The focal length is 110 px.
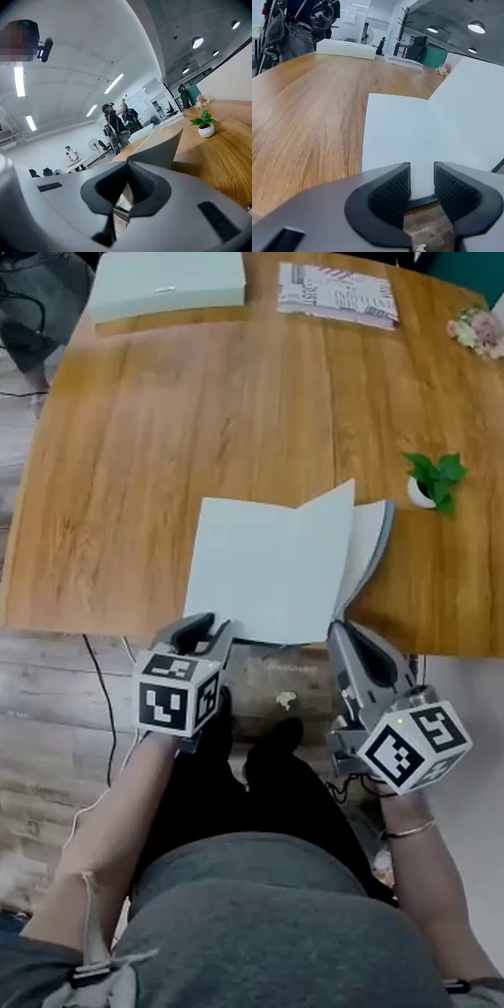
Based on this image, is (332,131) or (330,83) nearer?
(332,131)

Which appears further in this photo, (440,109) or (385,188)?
(440,109)

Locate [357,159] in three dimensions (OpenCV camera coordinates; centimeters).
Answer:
(-2.3, 3.6, 12.7)

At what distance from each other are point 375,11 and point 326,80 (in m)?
3.99

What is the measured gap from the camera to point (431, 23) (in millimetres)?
3307

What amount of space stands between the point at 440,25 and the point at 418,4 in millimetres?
2540

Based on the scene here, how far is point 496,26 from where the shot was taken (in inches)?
53.62

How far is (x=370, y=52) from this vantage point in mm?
559

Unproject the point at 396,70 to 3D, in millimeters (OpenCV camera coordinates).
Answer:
(73, -249, 472)

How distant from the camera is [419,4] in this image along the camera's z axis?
1693 millimetres

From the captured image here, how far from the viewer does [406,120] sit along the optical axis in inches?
7.16

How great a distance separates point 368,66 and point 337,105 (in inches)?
12.29

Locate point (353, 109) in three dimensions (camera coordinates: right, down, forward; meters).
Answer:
(-0.041, -0.026, 0.195)

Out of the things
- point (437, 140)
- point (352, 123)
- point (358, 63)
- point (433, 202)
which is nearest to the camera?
point (433, 202)

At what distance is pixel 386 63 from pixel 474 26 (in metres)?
3.32

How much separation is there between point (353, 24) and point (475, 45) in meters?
5.00

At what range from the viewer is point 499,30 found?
141.5 cm

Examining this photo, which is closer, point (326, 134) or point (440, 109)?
point (326, 134)

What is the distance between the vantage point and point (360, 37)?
2.68m

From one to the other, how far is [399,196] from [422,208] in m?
0.04

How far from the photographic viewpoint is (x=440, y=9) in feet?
7.54

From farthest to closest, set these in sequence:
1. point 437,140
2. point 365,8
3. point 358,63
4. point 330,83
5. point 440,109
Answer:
point 365,8, point 358,63, point 330,83, point 440,109, point 437,140

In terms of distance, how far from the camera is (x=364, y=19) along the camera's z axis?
2397 mm
